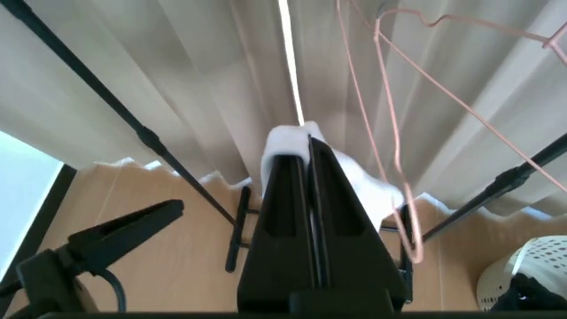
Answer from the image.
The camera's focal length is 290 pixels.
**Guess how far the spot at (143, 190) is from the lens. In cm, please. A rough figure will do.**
about 152 cm

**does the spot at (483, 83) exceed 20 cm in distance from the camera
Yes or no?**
yes

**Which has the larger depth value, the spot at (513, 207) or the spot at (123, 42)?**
the spot at (513, 207)

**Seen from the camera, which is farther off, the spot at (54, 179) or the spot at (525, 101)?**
the spot at (54, 179)

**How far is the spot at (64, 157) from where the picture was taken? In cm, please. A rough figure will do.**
about 149 cm

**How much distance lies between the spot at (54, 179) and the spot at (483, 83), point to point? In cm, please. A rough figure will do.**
about 195 cm

